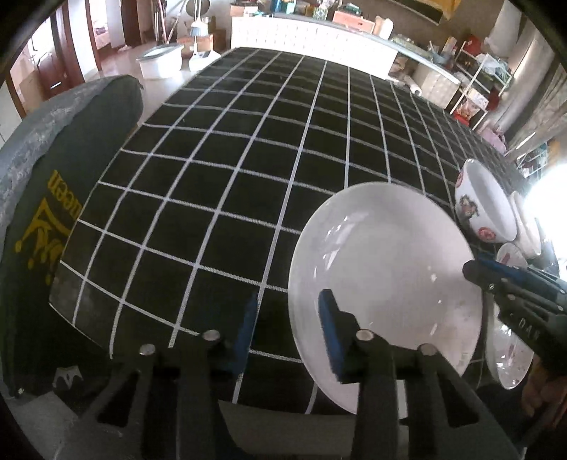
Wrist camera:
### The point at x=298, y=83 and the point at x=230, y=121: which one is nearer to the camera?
the point at x=230, y=121

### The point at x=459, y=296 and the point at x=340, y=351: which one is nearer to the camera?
the point at x=340, y=351

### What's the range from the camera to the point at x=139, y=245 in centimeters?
15 cm

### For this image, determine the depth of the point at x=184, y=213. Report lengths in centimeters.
16 cm

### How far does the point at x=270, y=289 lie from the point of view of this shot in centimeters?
15 cm

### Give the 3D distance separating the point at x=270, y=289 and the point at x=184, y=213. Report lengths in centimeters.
9 cm

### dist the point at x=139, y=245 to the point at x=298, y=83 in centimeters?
32 cm

